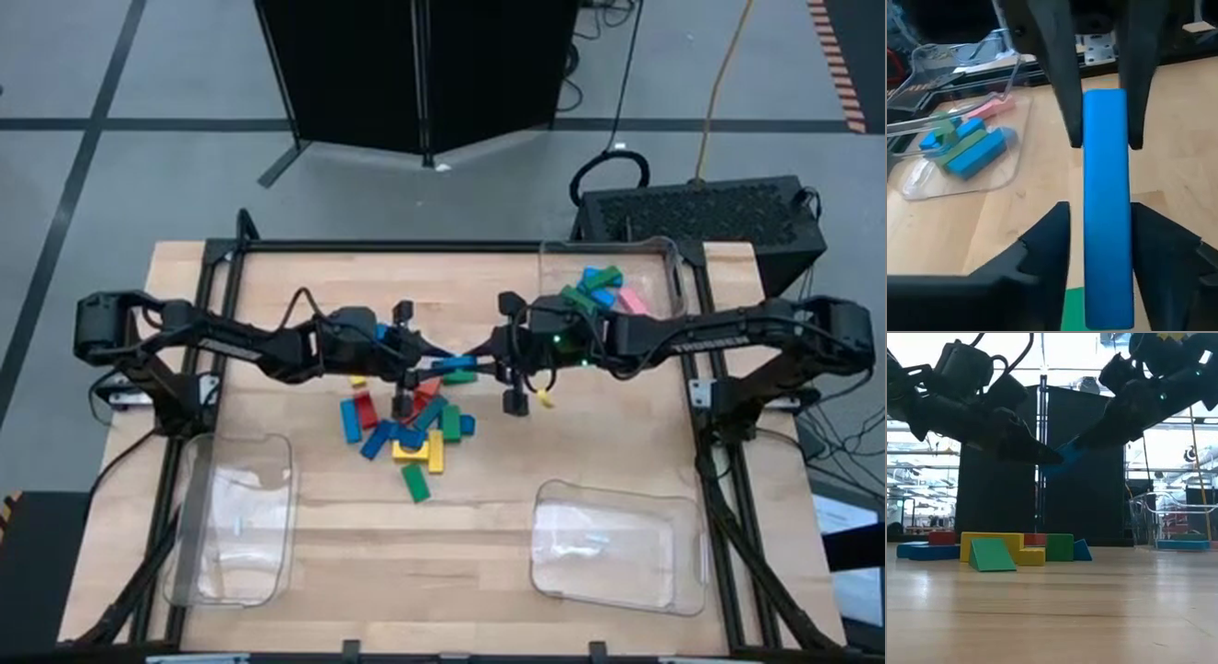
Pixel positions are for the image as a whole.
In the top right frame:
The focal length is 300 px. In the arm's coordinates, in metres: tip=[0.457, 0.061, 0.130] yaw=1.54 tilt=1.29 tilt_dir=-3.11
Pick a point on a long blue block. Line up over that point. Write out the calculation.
Long blue block: at (1108, 184)
Spot straight below the gripper: (1100, 220)
Gap right in the image ≈ 0.005 m
Gap up in the image ≈ -0.003 m
Image right, in the arm's axes = (cos(yaw), sin(yaw)) = (cos(1.54), sin(1.54)) = (0.031, 1.000)
Image up, in the arm's axes = (-sin(yaw), cos(yaw)) = (-1.000, 0.031)
Move = gap right · image right + gap up · image up = 0.005 · (0.031, 1.000) + (-0.003) · (-1.000, 0.031) = (0.003, 0.005) m
Goal = tip + move = (0.457, 0.061) + (0.003, 0.005) = (0.460, 0.066) m
Distance to move = √(0.003² + 0.005²) = 0.006 m
Lined up before moving (within 0.02 m)? 0.006 < 0.02, so yes
